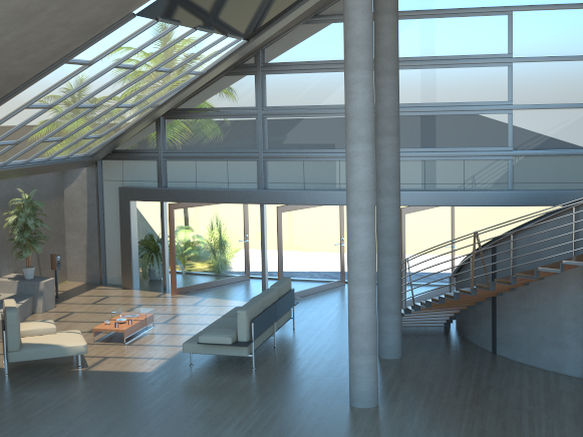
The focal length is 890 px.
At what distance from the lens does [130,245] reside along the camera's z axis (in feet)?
64.4

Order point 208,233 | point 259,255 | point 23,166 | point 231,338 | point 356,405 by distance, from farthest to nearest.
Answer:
point 259,255 → point 208,233 → point 23,166 → point 231,338 → point 356,405

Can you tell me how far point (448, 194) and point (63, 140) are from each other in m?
7.40

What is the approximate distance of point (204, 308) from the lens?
17.8 m

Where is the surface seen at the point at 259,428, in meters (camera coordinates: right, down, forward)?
(-0.40, 2.58, 11.05)

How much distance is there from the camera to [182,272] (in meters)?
19.2

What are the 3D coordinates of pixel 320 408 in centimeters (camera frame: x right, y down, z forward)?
(38, 248, 1174)

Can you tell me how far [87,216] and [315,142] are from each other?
5919 mm

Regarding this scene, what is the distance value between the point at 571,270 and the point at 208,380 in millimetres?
5446

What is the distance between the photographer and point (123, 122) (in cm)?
1781

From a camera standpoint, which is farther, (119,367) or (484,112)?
(484,112)

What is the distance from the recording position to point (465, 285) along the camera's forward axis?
593 inches

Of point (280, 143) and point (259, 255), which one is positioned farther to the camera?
point (259, 255)

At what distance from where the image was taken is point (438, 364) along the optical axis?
537 inches

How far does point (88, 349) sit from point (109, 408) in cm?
314

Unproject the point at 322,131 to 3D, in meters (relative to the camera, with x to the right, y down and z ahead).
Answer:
(0.63, -1.75, 17.92)

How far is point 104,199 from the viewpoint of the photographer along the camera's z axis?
20.2 metres

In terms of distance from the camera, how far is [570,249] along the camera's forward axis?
41.7ft

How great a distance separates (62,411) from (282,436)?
10.1 feet

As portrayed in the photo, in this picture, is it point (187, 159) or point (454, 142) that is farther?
point (187, 159)

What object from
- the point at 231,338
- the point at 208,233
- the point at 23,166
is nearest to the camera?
the point at 231,338

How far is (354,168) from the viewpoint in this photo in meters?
11.4

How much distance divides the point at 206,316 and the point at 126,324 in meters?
2.01
